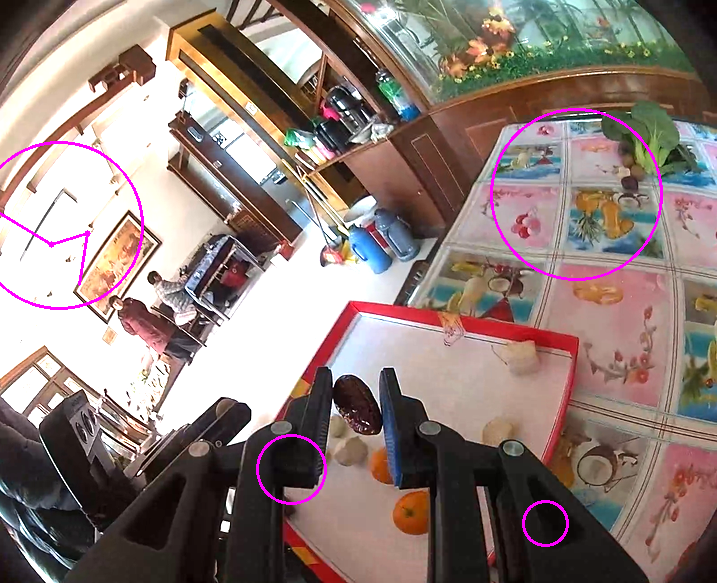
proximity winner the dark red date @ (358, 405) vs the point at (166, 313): the dark red date @ (358, 405)
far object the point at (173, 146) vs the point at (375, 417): the point at (173, 146)
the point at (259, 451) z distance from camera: 66 mm
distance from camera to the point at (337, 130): 1395 mm
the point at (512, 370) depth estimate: 186 mm
